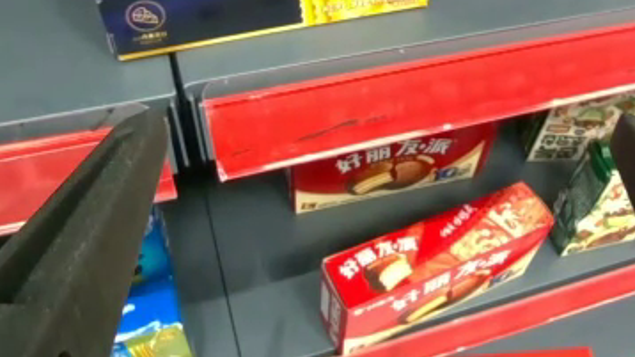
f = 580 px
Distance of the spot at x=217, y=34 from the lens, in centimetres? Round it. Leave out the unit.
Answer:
29
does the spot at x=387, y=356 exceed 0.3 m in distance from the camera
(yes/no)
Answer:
yes
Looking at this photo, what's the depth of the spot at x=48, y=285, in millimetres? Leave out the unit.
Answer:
78
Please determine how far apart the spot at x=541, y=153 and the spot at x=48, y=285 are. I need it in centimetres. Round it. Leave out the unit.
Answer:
77
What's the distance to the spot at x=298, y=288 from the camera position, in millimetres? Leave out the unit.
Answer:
673
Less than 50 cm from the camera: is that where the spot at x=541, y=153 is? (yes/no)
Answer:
no
